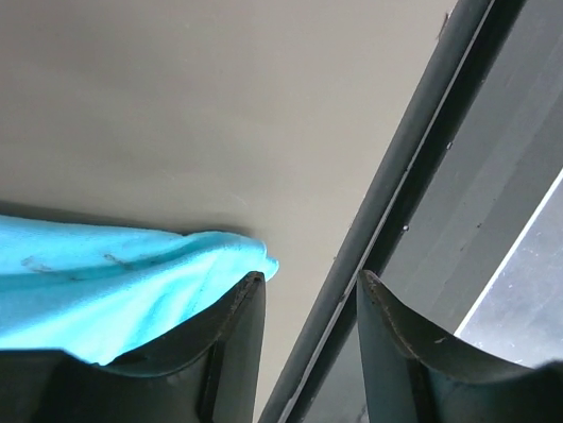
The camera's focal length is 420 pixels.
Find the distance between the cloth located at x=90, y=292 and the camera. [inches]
Its depth is about 6.5 in.

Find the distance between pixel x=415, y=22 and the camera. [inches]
Its depth is about 7.1 in.

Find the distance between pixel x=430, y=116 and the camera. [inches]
Its depth is about 8.6 in.

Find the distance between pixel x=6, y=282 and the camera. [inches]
Its depth is about 6.3 in.

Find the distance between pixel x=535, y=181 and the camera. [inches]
Its depth is about 10.7 in.

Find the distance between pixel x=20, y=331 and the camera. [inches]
Its depth is about 6.2 in.

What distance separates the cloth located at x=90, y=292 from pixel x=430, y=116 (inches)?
Roughly 7.2 in.

